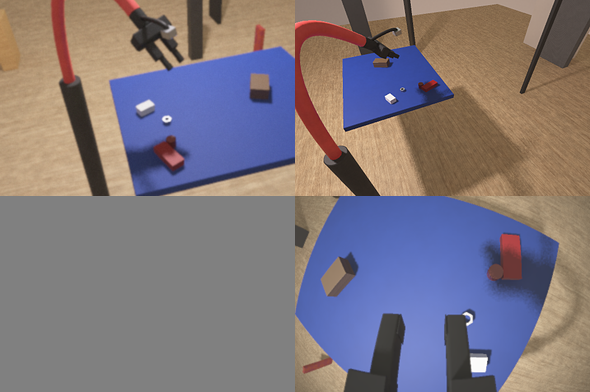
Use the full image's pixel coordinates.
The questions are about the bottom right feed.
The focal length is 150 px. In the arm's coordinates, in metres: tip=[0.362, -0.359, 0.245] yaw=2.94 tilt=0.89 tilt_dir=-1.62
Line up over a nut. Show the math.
Nut: at (471, 318)
Going straight down, the gripper lands at: (450, 307)
Offset right in the picture ≈ 0.044 m
Offset up in the picture ≈ -0.022 m
Picture right, in the arm's axes = (cos(yaw), sin(yaw)) = (cos(2.94), sin(2.94)) = (-0.980, 0.200)
Picture up, in the arm's axes = (-sin(yaw), cos(yaw)) = (-0.200, -0.980)
Move = offset right × picture right + offset up × picture up = 0.044 × (-0.980, 0.200) + (-0.022) × (-0.200, -0.980) = (-0.039, 0.030) m
New position = tip + move = (0.362, -0.359) + (-0.039, 0.030) = (0.323, -0.329) m
Distance to move = √((-0.039)² + 0.030²) = 0.049 m
Lined up already (within 0.02 m)? 0.049 ≥ 0.02, so no
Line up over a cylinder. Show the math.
Cylinder: at (494, 272)
Going straight down, the gripper lands at: (450, 307)
Offset right in the picture ≈ 0.092 m
Offset up in the picture ≈ 0.071 m
Picture right, in the arm's axes = (cos(yaw), sin(yaw)) = (cos(2.94), sin(2.94)) = (-0.980, 0.200)
Picture up, in the arm's axes = (-sin(yaw), cos(yaw)) = (-0.200, -0.980)
Move = offset right × picture right + offset up × picture up = 0.092 × (-0.980, 0.200) + 0.071 × (-0.200, -0.980) = (-0.104, -0.051) m
New position = tip + move = (0.362, -0.359) + (-0.104, -0.051) = (0.258, -0.410) m
Distance to move = √((-0.104)² + (-0.051)²) = 0.116 m
Lined up already (within 0.02 m)? 0.116 ≥ 0.02, so no
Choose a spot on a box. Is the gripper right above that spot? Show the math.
Box: at (337, 277)
Going straight down, the gripper lands at: (450, 307)
Offset right in the picture ≈ -0.295 m
Offset up in the picture ≈ 0.068 m
Picture right, in the arm's axes = (cos(yaw), sin(yaw)) = (cos(2.94), sin(2.94)) = (-0.980, 0.200)
Picture up, in the arm's axes = (-sin(yaw), cos(yaw)) = (-0.200, -0.980)
Move = offset right × picture right + offset up × picture up = -0.295 × (-0.980, 0.200) + 0.068 × (-0.200, -0.980) = (0.275, -0.126) m
New position = tip + move = (0.362, -0.359) + (0.275, -0.126) = (0.637, -0.485) m
Distance to move = √(0.275² + (-0.126)²) = 0.302 m
Lined up (within 0.02 m)? 0.302 ≥ 0.02, so no
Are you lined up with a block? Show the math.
Block: at (478, 362)
Going straight down, the gripper lands at: (450, 307)
Offset right in the picture ≈ 0.061 m
Offset up in the picture ≈ -0.116 m
Picture right, in the arm's axes = (cos(yaw), sin(yaw)) = (cos(2.94), sin(2.94)) = (-0.980, 0.200)
Picture up, in the arm's axes = (-sin(yaw), cos(yaw)) = (-0.200, -0.980)
Move = offset right × picture right + offset up × picture up = 0.061 × (-0.980, 0.200) + (-0.116) × (-0.200, -0.980) = (-0.037, 0.126) m
New position = tip + move = (0.362, -0.359) + (-0.037, 0.126) = (0.325, -0.233) m
Distance to move = √((-0.037)² + 0.126²) = 0.131 m
Lined up (within 0.02 m)? 0.131 ≥ 0.02, so no
